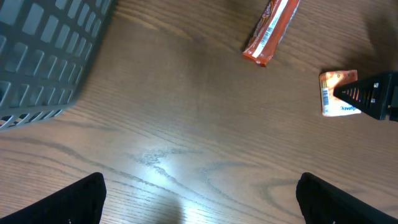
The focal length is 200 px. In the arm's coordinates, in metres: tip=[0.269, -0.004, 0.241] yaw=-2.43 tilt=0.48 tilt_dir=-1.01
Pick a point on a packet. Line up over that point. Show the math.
Packet: pixel (336, 103)
Where the gripper would land: (188, 134)
Error right in the image ≈ 0.248 m
Error up in the image ≈ 0.056 m
Image right, in the arm's axes = (cos(yaw), sin(yaw)) = (cos(-2.43), sin(-2.43)) = (-0.757, -0.653)
Image up, in the arm's axes = (-sin(yaw), cos(yaw)) = (0.653, -0.757)
Move = error right * image right + error up * image up = 0.248 * (-0.757, -0.653) + 0.056 * (0.653, -0.757) = (-0.151, -0.204) m
Goal = tip + move = (0.269, -0.004) + (-0.151, -0.204) = (0.118, -0.208) m
Distance to move = sqrt((-0.151)^2 + (-0.204)^2) = 0.254 m
Lined up before moving (within 0.02 m)? 0.254 >= 0.02, so no
